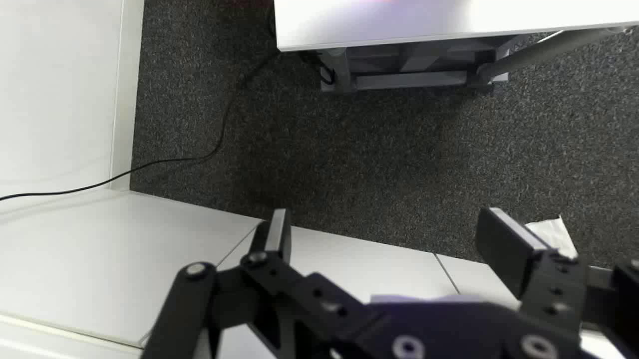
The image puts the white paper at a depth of 1216 millimetres.
